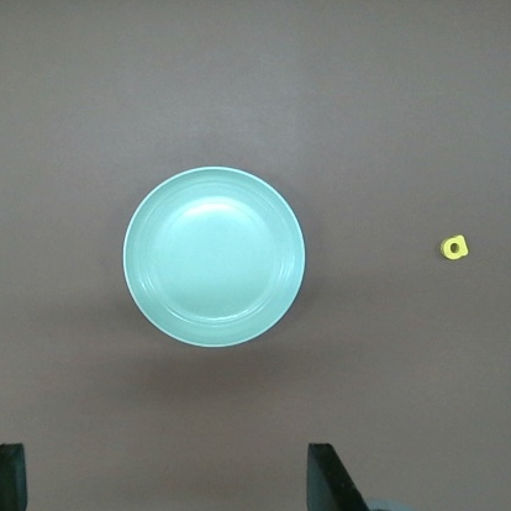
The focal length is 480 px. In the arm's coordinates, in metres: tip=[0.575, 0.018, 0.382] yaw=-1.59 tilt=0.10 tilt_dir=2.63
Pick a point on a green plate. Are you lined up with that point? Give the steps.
Green plate: pixel (215, 256)
Spot straight below the gripper: (204, 269)
Offset right in the image ≈ 0.013 m
Offset up in the image ≈ 0.015 m
Image right, in the arm's axes = (cos(yaw), sin(yaw)) = (cos(-1.59), sin(-1.59)) = (-0.019, -1.000)
Image up, in the arm's axes = (-sin(yaw), cos(yaw)) = (1.000, -0.019)
Move = offset right × image right + offset up × image up = 0.013 × (-0.019, -1.000) + 0.015 × (1.000, -0.019) = (0.015, -0.013) m
Goal = tip + move = (0.575, 0.018) + (0.015, -0.013) = (0.590, 0.005) m
Length of the move = √(0.015² + (-0.013)²) = 0.01985 m
Lined up (within 0.02 m)? 0.01985 < 0.02, so yes
